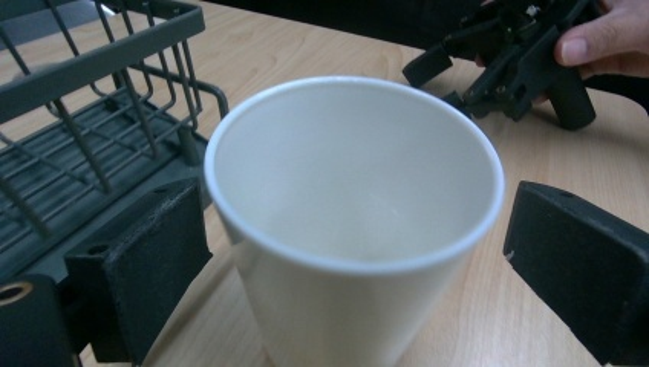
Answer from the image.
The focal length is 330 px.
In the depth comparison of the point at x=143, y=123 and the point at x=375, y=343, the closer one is the point at x=375, y=343.
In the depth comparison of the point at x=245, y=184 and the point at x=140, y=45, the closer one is the point at x=245, y=184.
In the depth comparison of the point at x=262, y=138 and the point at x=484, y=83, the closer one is the point at x=262, y=138.
